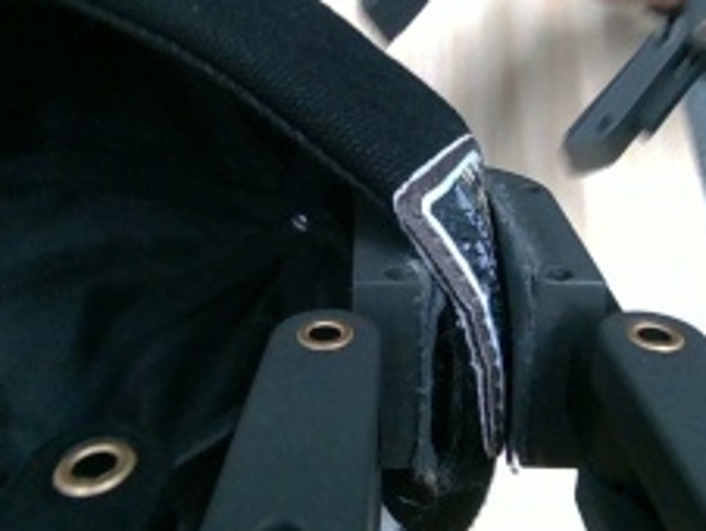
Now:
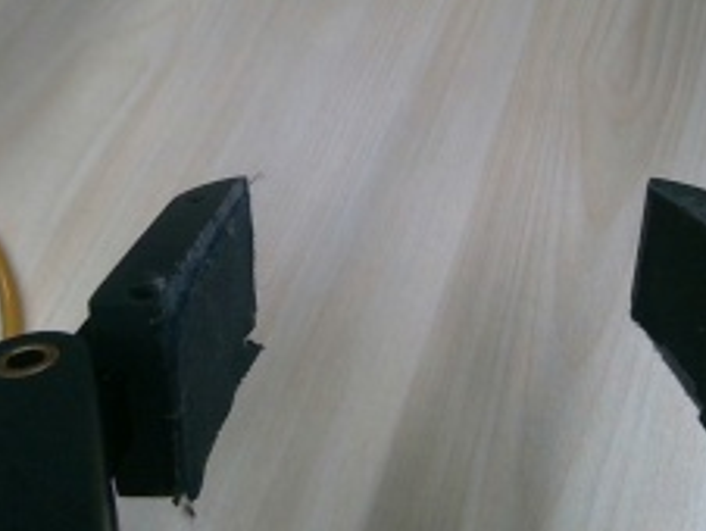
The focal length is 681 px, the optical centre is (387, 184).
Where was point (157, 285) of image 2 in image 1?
on the gripper
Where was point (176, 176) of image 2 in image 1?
out of view
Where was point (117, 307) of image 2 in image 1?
on the gripper
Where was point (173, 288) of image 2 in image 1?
on the gripper
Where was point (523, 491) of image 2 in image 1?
out of view
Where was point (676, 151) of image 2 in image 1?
out of view
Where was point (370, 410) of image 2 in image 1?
out of view
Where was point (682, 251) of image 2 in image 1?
on the gripper
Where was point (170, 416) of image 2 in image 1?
on the gripper
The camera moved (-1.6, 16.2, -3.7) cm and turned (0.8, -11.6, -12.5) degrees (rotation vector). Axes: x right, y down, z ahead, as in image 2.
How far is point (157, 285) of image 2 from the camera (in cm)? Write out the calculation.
Same point in image 1: it moves with the camera, so can't triangulate
Depth ≈ 7.4 cm
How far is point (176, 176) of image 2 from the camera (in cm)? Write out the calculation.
Same point in image 1: out of view, so can't triangulate
Depth ≈ 21.5 cm
